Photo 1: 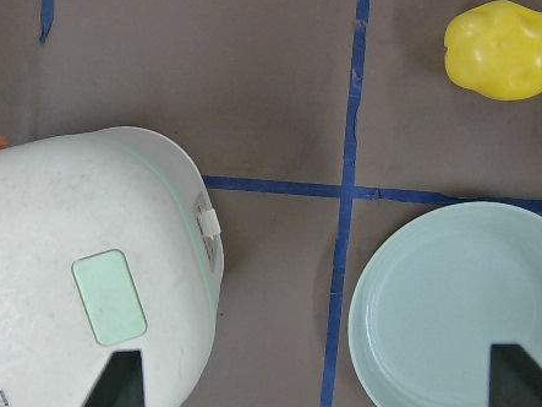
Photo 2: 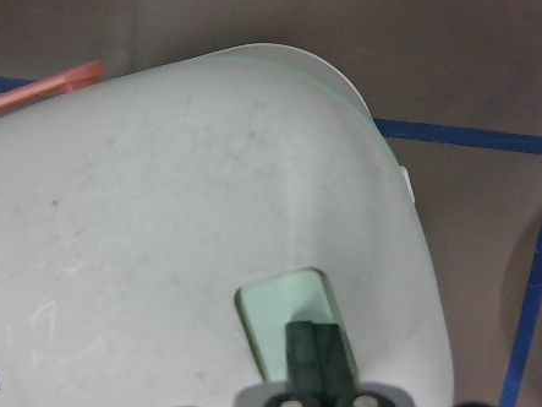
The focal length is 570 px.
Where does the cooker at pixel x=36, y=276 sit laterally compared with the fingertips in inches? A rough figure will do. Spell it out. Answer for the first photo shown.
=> Left five inches.
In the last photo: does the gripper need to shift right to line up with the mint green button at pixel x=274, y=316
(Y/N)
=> N.
